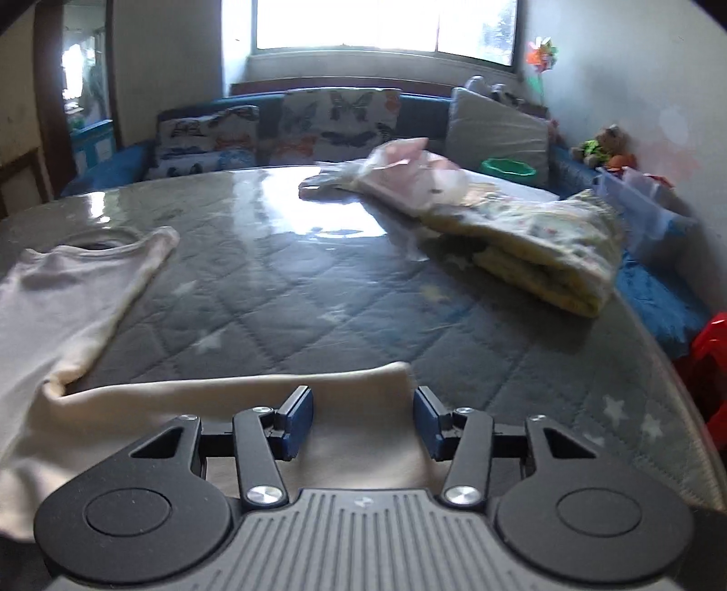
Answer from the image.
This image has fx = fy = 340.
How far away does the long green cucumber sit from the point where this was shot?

long green cucumber not visible

Which object, the pink plastic bag or point <518, 258>, has more distance to the camera?

the pink plastic bag

